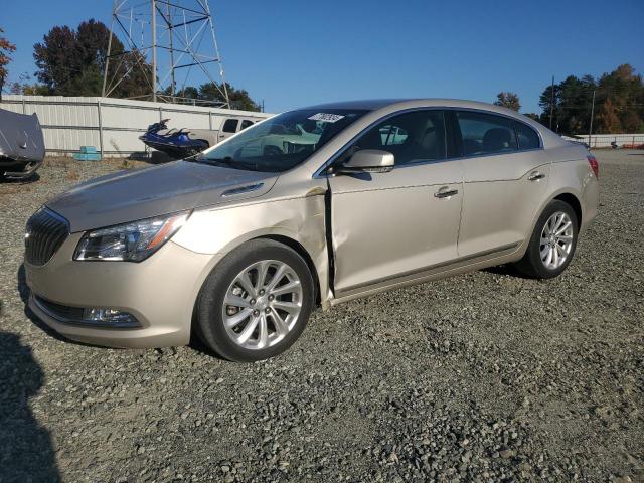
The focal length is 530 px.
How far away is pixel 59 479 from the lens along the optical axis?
2270mm

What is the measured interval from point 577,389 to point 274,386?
5.72 feet

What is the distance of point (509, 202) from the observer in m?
4.55

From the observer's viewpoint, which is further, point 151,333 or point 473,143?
point 473,143

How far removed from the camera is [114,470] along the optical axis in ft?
7.68

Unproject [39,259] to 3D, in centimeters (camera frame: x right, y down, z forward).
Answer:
(-172, 11, 325)

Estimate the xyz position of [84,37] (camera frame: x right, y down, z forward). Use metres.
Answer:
(-33.28, -28.50, 74.50)

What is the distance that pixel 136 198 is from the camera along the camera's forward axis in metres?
3.20

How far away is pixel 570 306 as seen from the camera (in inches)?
175

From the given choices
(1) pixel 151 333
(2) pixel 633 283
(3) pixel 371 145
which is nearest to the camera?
(1) pixel 151 333

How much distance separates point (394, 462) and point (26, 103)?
22.9 metres

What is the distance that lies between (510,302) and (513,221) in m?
0.70

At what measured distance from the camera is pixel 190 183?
3416mm

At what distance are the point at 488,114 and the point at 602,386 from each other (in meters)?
2.55

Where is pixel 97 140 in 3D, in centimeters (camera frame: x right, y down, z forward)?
(-879, -395, 2081)

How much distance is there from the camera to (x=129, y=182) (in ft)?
12.0

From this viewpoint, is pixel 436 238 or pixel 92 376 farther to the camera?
pixel 436 238

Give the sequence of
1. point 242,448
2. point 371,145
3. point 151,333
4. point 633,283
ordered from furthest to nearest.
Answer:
point 633,283
point 371,145
point 151,333
point 242,448

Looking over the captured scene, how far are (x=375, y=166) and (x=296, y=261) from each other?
0.81 meters

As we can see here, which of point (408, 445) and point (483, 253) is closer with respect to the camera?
point (408, 445)

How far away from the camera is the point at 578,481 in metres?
2.29

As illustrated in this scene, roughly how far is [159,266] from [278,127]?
6.38 feet

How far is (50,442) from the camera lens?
8.29 ft
